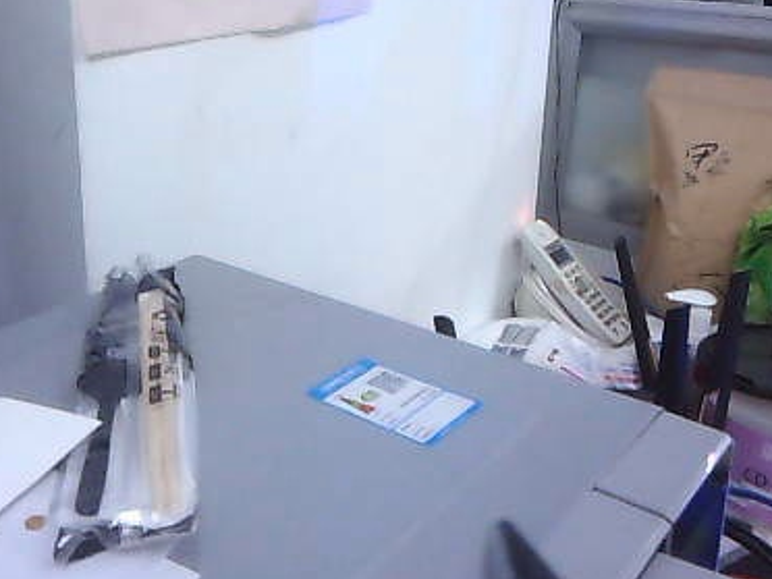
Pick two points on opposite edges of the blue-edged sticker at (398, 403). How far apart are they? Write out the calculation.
True size ≈ 6.2 cm
Opposite edges: (331, 379), (456, 425)
Size in pixels = √((456 - 331)² + (425 - 379)²) = 133 px
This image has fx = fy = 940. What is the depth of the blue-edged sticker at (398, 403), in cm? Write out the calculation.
Depth = focal length × true size / size in pixels = 940 × 6.2 / 133 = 43.8 cm
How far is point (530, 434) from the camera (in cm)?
39.0
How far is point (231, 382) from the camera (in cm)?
42.7
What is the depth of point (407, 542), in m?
0.323
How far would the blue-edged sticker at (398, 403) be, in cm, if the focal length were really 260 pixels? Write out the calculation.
Depth = focal length × true size / size in pixels = 260 × 6.2 / 133 = 12.1 cm
